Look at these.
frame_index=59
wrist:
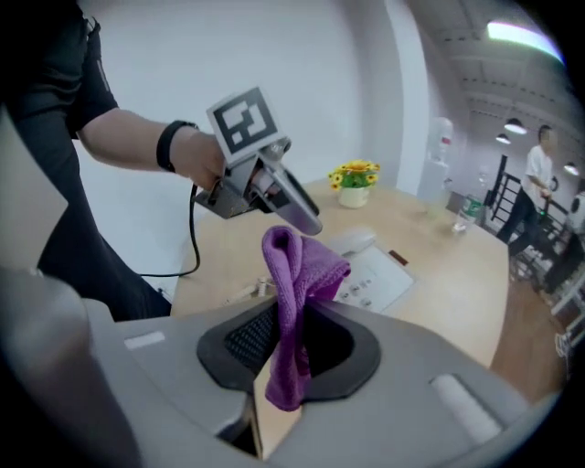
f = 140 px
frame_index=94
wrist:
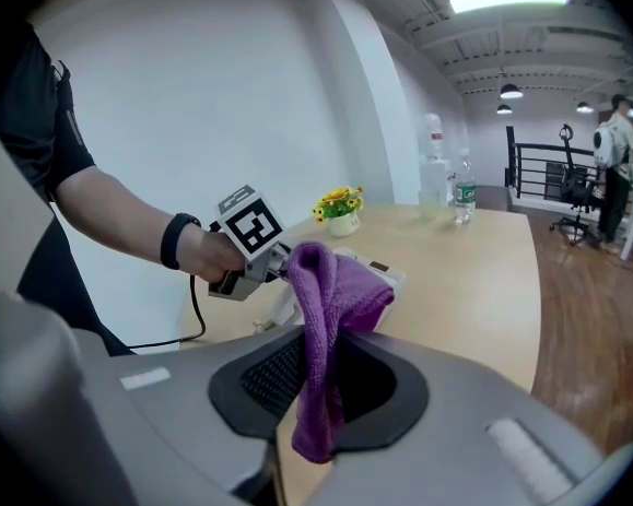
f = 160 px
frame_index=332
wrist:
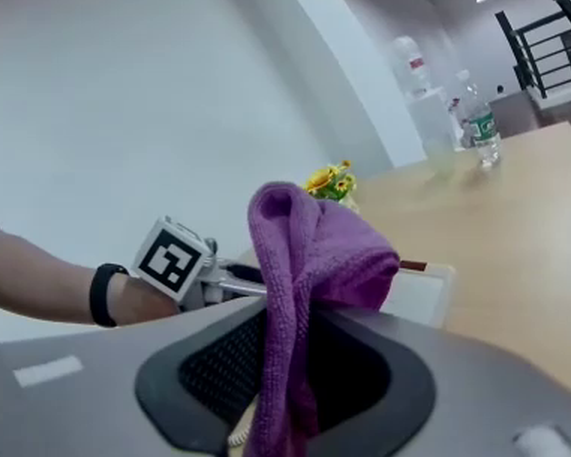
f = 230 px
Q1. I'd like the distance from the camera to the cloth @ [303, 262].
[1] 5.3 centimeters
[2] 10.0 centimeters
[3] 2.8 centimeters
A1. 2

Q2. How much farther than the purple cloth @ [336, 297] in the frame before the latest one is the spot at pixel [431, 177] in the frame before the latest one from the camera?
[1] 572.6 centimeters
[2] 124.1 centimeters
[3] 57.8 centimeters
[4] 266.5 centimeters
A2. 2

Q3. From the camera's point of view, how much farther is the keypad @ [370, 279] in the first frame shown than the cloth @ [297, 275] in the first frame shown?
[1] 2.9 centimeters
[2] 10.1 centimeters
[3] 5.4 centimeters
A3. 2

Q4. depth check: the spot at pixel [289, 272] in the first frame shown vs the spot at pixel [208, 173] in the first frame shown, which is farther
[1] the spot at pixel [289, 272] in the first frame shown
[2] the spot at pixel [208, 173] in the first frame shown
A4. 2

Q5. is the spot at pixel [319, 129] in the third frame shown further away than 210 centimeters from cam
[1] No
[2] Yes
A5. 1

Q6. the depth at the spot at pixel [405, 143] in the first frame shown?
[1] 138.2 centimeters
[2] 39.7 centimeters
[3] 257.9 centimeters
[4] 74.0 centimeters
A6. 4

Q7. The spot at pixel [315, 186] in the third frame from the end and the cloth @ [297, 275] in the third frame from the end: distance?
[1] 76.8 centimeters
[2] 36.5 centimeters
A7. 1

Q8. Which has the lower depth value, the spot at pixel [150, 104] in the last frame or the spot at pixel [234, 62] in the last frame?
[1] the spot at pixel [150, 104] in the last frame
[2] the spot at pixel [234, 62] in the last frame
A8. 1

